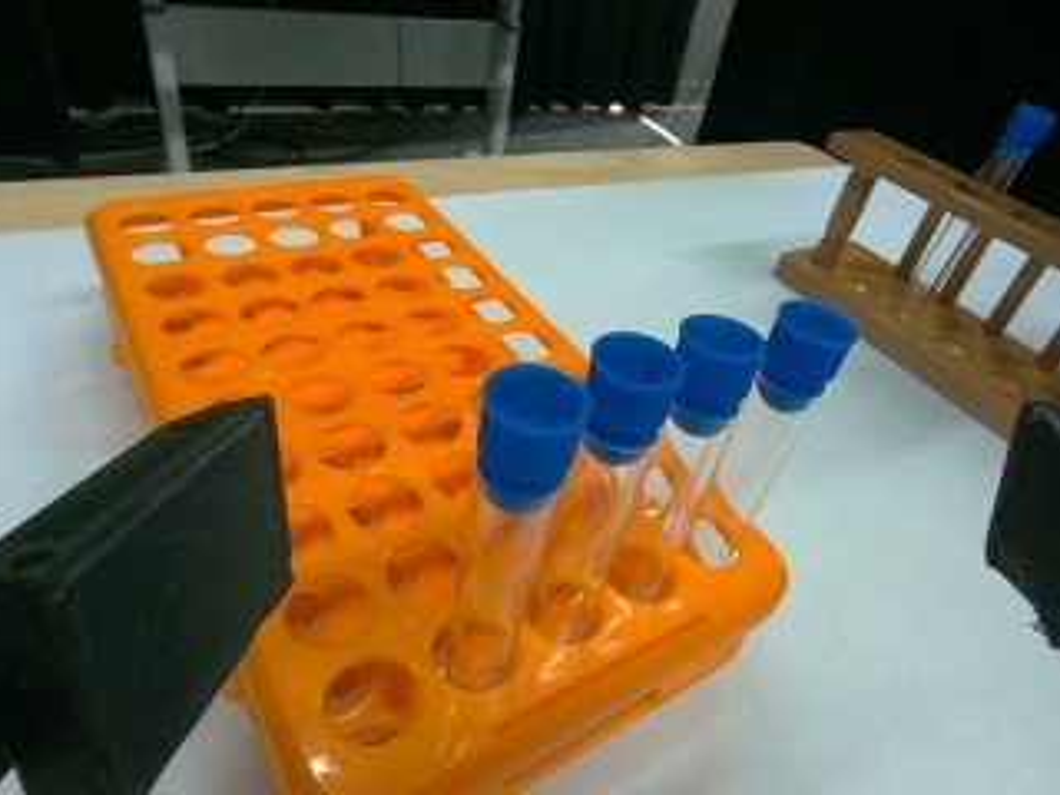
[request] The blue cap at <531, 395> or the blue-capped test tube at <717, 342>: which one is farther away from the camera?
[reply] The blue-capped test tube
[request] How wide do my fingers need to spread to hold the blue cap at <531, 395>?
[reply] About 1.4 centimetres
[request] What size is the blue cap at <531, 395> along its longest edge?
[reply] About 2.3 centimetres
